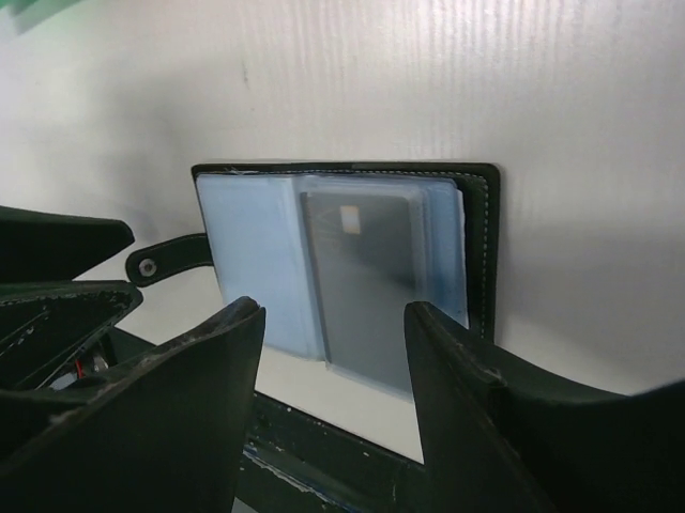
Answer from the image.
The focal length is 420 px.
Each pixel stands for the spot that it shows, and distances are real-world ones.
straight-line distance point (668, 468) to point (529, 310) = 12.2 centimeters
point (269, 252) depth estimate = 21.0 centimeters
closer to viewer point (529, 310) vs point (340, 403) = point (529, 310)
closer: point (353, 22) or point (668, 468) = point (668, 468)
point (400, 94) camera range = 14.9 centimeters
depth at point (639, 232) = 12.1 centimeters
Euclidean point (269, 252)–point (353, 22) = 11.0 centimeters
